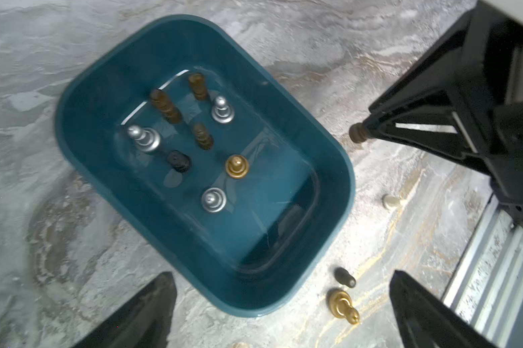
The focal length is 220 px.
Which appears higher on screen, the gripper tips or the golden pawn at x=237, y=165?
The golden pawn at x=237, y=165.
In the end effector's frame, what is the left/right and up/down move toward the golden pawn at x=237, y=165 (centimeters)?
Left by 5.0 centimeters, down by 2.4 centimeters.
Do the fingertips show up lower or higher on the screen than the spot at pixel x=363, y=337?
Higher.
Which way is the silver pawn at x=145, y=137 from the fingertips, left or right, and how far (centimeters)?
Left by 14.0 centimeters.
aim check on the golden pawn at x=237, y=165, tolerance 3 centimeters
Nope.
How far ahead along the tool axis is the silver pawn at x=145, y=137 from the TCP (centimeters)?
14.8 centimeters.
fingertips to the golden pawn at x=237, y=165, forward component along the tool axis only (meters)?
0.144 meters.
